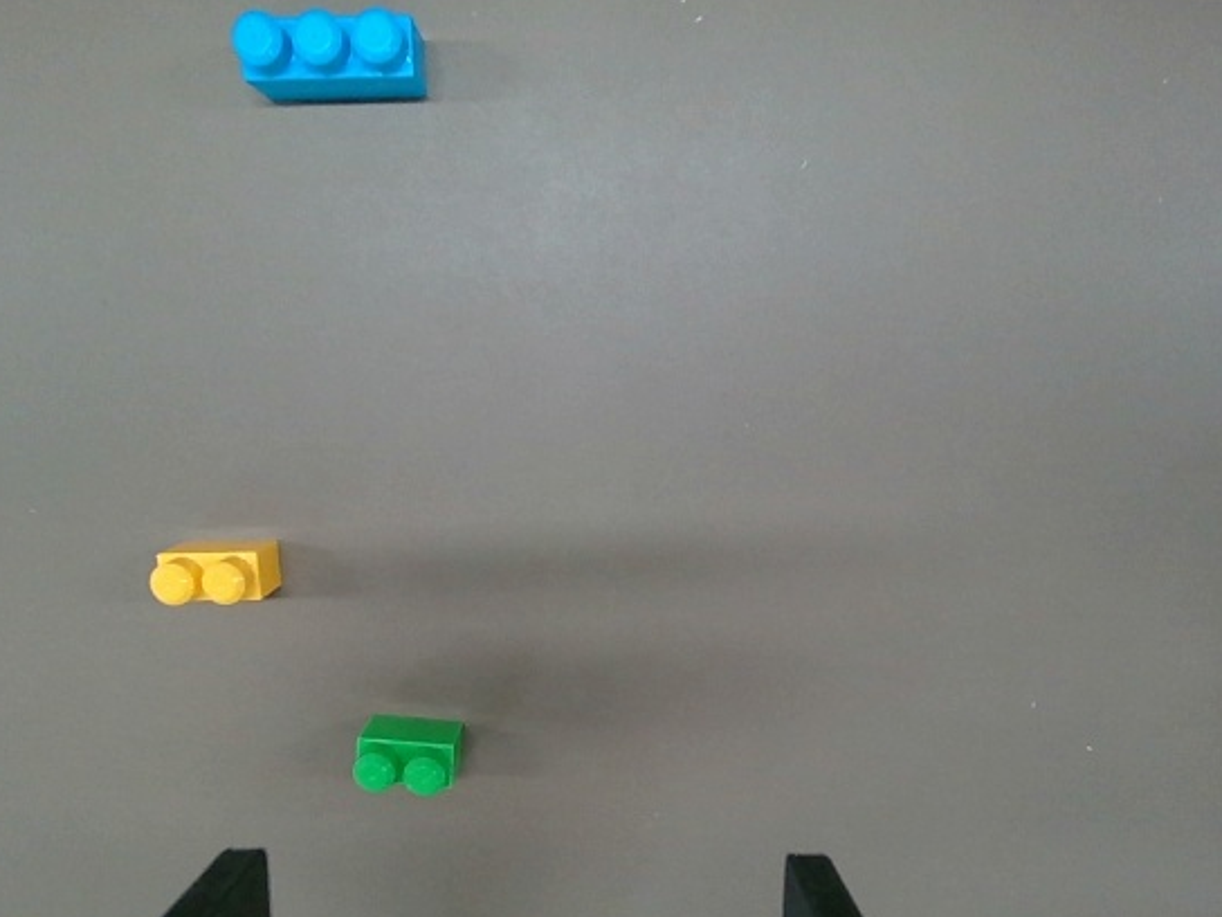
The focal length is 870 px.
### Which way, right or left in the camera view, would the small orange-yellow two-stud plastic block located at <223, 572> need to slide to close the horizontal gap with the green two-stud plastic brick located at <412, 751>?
right

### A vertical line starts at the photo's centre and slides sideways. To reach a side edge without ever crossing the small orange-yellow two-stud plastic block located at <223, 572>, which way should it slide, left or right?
right

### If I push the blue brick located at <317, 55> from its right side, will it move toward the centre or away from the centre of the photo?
away from the centre

